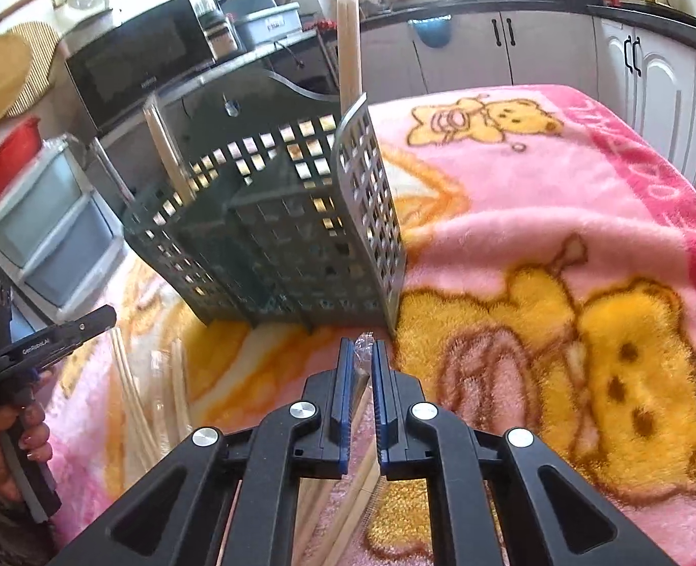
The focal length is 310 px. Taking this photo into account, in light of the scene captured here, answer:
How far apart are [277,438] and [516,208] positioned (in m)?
0.239

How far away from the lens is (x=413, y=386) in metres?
0.093

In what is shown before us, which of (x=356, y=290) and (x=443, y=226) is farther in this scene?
(x=443, y=226)

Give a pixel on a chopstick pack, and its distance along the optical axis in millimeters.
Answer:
(344, 508), 128 millimeters

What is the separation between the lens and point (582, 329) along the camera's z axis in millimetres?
142

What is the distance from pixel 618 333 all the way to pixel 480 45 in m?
1.378

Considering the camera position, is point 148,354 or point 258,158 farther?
point 148,354

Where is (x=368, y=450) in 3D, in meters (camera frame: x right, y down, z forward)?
(0.010, 0.087, 0.146)

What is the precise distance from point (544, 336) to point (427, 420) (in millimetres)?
119

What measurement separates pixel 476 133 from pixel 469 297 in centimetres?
25.1

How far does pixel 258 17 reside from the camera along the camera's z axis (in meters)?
0.912

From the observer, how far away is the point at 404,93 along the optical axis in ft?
4.290

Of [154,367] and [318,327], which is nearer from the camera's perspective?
[318,327]

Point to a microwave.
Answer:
(136, 65)

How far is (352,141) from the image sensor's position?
0.133 m

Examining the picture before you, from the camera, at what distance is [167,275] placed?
0.701 feet

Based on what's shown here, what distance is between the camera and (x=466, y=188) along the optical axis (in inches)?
10.30

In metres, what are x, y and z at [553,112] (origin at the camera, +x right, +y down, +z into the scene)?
(0.283, -0.235, 0.317)

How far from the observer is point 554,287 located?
16.7cm
